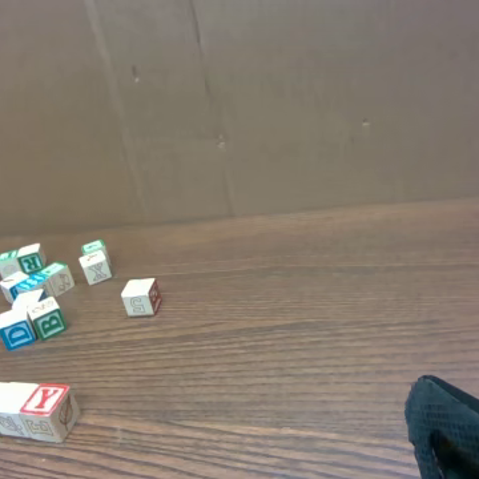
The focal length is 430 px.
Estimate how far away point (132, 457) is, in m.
0.307
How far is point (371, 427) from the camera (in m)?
0.288
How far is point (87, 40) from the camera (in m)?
0.593
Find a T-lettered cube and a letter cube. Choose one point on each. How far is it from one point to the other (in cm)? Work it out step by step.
T-lettered cube: at (141, 293), depth ≈ 45.4 cm
Letter cube: at (16, 333), depth ≈ 45.6 cm
Difference in the image plane ≈ 14.0 cm
Depth difference = 45.6 − 45.4 = 0.2 cm
Straight-line distance = √(difference in the image plane² + depth difference²) = √(14.0² + 0.2²) = 14.0 cm
